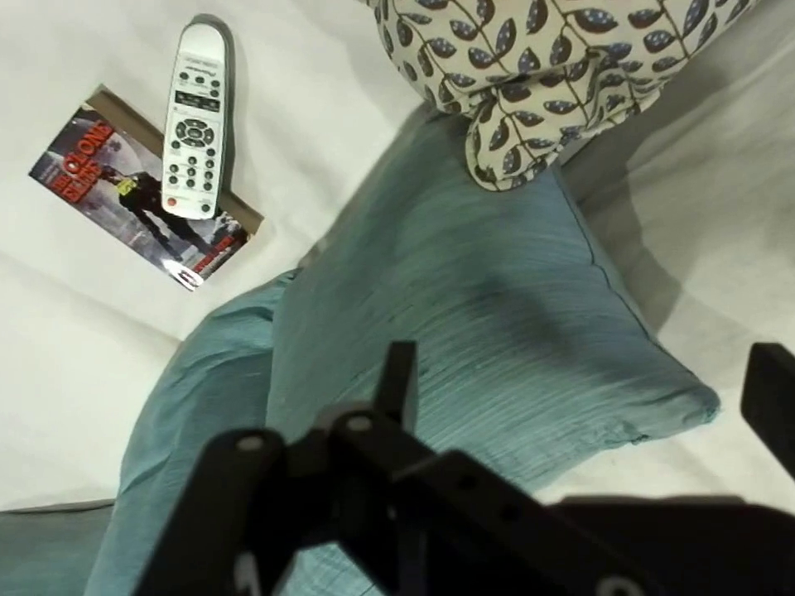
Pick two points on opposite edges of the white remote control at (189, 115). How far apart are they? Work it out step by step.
Real size ≈ 4.9 cm
Edge pixels: (167, 114), (229, 119)
Apparent size = sqrt((229 - 167)^2 + (119 - 114)^2) = 62 px
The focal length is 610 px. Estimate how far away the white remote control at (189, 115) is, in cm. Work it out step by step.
Depth = focal length * real size / apparent size = 610 * 4.9 / 62 = 48.2 cm
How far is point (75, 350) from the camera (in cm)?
71.9
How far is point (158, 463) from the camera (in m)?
0.597
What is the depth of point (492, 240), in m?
0.361
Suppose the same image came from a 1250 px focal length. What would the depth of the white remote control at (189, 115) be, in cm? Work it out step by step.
Depth = focal length * real size / apparent size = 1250 * 4.9 / 62 = 98.8 cm
